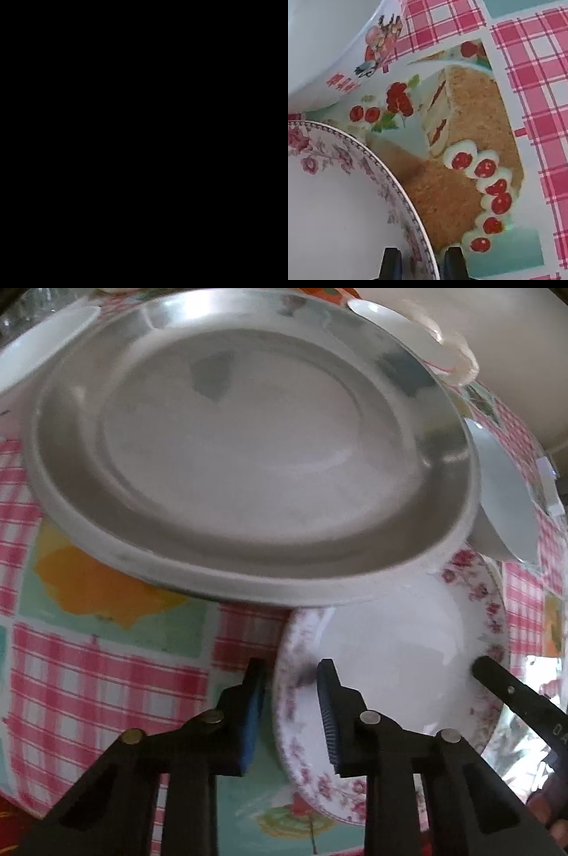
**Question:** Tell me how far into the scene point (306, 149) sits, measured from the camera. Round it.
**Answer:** 15cm

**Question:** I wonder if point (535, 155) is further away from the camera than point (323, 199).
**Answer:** nope

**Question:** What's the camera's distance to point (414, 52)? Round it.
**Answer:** 16cm

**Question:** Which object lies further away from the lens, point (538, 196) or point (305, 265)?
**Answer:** point (305, 265)

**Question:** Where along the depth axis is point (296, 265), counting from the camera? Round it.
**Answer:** 14cm

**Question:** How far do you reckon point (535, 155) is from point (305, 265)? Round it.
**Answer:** 12cm

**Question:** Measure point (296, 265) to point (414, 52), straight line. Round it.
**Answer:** 13cm

